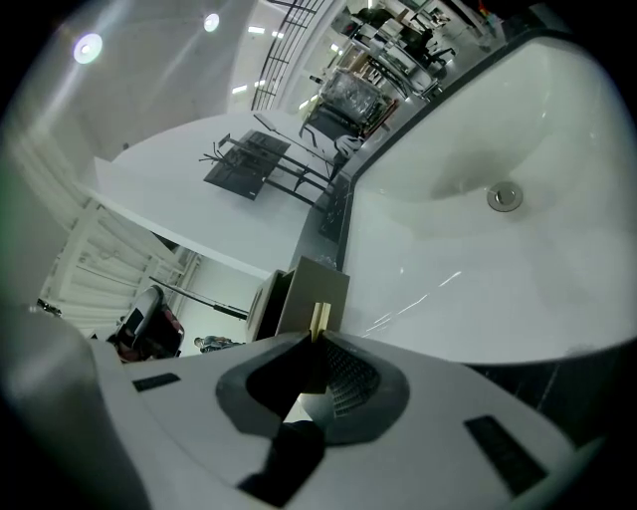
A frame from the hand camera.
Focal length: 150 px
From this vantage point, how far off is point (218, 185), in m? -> 1.424m
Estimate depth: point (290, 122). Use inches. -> 103.5in
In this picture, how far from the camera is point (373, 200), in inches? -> 8.7in
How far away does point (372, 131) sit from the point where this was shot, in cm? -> 192.1cm
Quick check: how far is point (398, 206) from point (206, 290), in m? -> 4.074m
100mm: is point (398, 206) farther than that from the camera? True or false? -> true
